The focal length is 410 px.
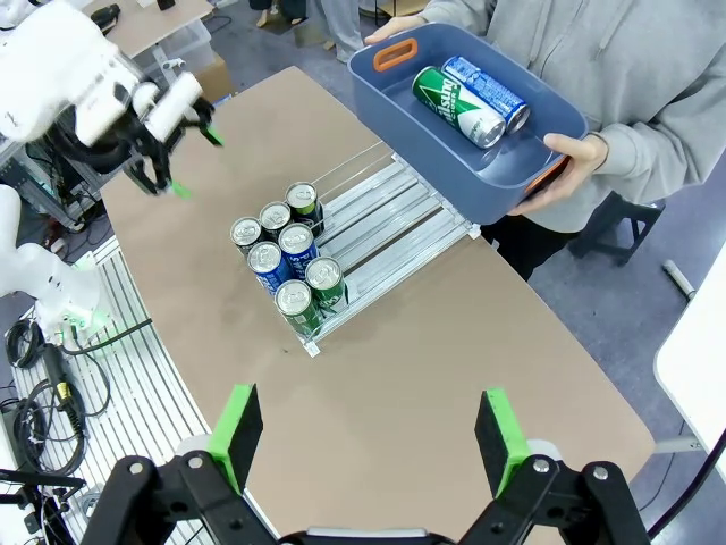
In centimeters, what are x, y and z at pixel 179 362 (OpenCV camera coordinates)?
(-32.9, 14.8, 67.8)

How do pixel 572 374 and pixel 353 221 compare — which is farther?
pixel 353 221

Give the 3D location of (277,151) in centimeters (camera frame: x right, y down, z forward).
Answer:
(-18.4, -28.1, 84.5)

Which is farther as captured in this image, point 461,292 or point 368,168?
point 368,168

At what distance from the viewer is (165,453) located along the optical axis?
2.435 ft

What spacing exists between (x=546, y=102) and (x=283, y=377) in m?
0.582

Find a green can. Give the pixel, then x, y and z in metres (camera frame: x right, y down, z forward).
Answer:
(454, 105), at (0.123, -0.235, 0.503)

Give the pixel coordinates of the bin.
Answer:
(403, 108)

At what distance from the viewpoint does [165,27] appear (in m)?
1.350

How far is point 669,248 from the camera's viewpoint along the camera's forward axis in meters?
1.682

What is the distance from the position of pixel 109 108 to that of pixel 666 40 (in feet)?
2.156

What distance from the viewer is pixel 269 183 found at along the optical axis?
81.3 centimetres

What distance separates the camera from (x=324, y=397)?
0.643 m

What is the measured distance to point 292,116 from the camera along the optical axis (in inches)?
34.83

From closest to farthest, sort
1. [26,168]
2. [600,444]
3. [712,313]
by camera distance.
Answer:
[600,444], [712,313], [26,168]

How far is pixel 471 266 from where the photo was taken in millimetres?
715

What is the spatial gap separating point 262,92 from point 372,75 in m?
0.503

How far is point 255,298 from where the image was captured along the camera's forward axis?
0.717 meters

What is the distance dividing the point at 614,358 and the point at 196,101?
1.770m

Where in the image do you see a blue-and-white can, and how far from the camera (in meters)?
[488,92], 0.491 meters

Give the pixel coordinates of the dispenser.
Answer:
[391,204]
